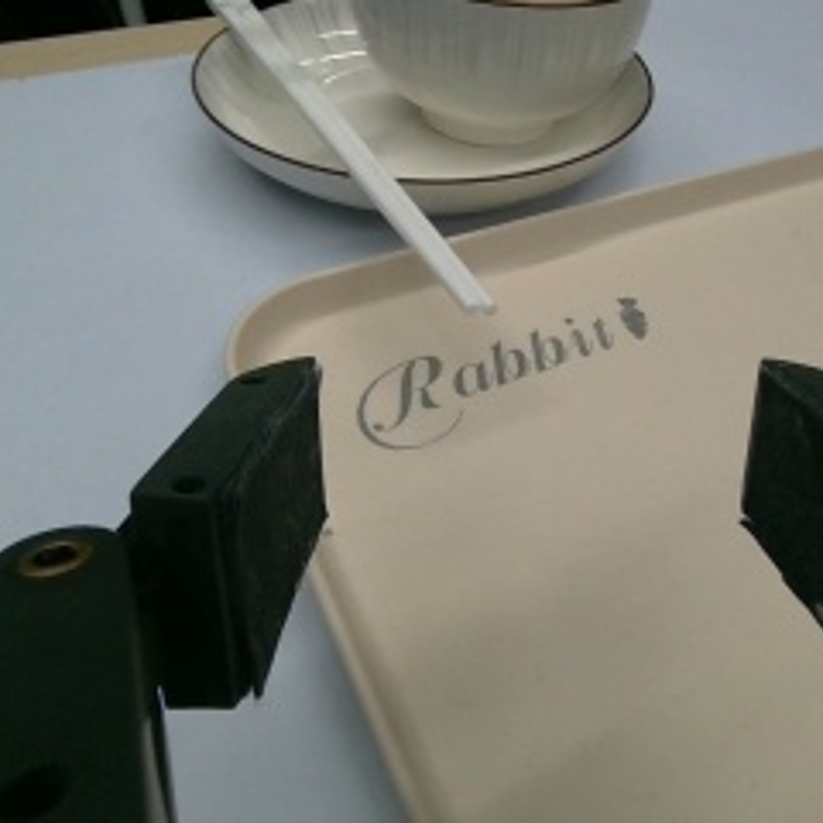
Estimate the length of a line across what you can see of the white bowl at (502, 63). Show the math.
Real size ≈ 8.8 cm
Edges: (382, 72), (622, 72)
Apparent size = 622 - 382 = 240 px
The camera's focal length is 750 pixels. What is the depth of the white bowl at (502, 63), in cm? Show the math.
Depth = focal length × real size / apparent size = 750 × 8.8 / 240 = 27.5 cm
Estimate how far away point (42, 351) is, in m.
0.218
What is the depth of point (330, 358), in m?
0.220
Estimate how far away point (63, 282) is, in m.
0.241
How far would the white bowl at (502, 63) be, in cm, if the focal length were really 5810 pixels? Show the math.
Depth = focal length × real size / apparent size = 5810 × 8.8 / 240 = 213.0 cm
